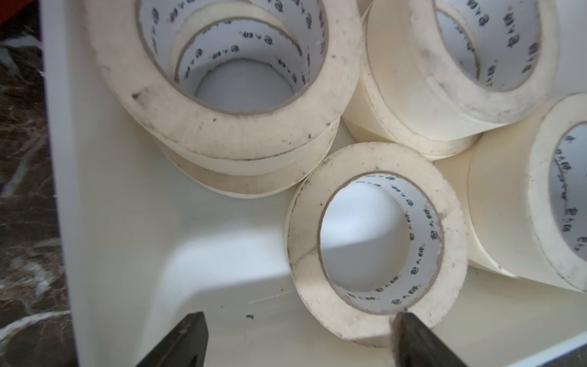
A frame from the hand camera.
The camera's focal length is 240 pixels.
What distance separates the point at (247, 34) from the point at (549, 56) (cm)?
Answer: 18.3
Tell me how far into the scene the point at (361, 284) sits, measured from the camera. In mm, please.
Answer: 182
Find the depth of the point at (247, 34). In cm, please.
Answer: 15.4
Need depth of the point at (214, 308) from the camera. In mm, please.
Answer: 160
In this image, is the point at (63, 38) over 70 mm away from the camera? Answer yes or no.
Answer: Yes
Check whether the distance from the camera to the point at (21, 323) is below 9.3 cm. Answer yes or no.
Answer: No
